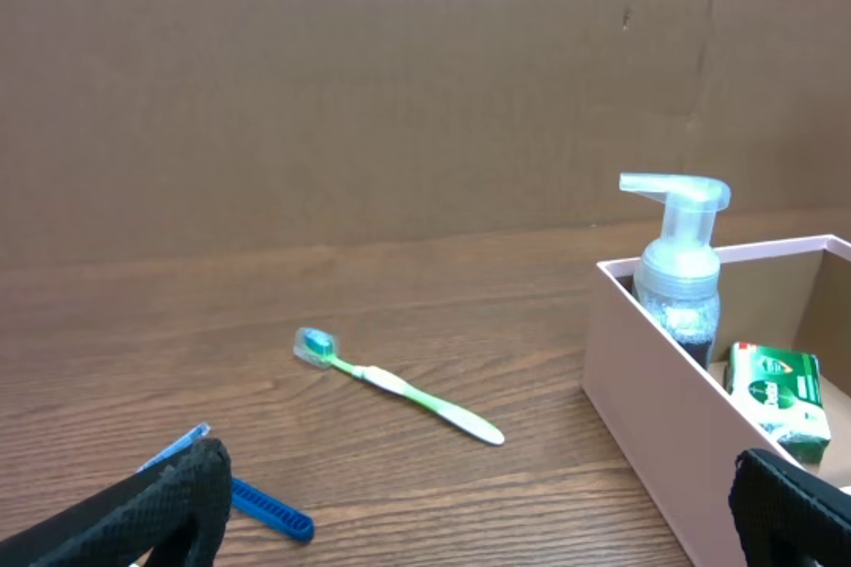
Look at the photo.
(1) If the gripper slid straight sideways into the blue comb seen at [251, 501], which side of the blue comb seen at [251, 501], as the camera sees it, would not take the hit, right or left?
Solution: Left.
(2) In a coordinate system for this image where y increases upward, would the green packet seen at [772, 375] get a lower y value than the blue comb seen at [251, 501]?
Solution: No.
(3) If the wrist camera rolled 180 degrees about its lens axis, on which side of the blue comb seen at [251, 501] would the green packet seen at [772, 375] appear, right or left?
Solution: Left.
(4) Would pulling the toothbrush seen at [314, 340] toward the green packet seen at [772, 375] mean dragging it to the right in the image?
Solution: Yes.
(5) In a Cartesian frame with y pointing up over the image, would subtracting the y of the toothbrush seen at [314, 340] from the y of the blue comb seen at [251, 501] give a positive or negative number?
Solution: Negative.
